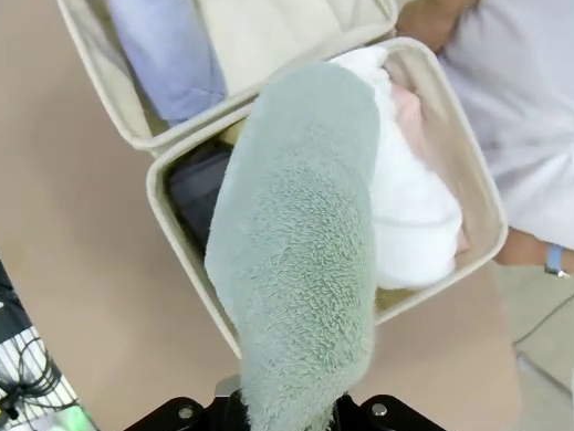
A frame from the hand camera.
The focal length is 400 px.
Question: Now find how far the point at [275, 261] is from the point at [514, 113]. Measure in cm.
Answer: 41.2 centimetres

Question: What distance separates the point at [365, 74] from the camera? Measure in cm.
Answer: 31.9 centimetres

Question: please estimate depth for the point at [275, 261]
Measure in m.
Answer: 0.112 metres

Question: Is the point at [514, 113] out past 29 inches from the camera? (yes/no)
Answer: No

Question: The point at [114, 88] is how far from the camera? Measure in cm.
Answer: 33.3 centimetres

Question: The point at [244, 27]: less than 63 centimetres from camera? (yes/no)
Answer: Yes

